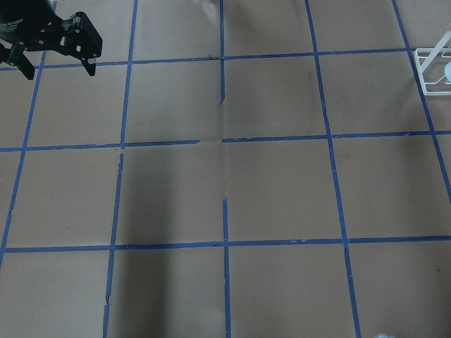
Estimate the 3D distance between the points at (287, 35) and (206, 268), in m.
0.63
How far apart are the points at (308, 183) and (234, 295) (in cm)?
28.6
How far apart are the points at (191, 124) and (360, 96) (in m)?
0.42
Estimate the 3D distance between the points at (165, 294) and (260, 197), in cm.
28.2
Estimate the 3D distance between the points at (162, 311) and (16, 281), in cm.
31.2
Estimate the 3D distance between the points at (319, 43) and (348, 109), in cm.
20.6
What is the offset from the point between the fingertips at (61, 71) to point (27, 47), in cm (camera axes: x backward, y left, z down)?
7.0, 1.7, -1.7
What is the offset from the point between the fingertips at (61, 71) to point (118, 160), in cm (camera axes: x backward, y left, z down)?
-31.9, -0.2, 14.3
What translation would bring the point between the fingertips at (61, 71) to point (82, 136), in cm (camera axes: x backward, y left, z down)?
-35.3, 9.4, 8.5
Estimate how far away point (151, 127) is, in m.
0.91
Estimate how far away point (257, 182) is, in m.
0.83
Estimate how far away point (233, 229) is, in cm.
79.6
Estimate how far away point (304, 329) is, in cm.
71.3
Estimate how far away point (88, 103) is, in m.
0.95
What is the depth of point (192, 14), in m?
1.05
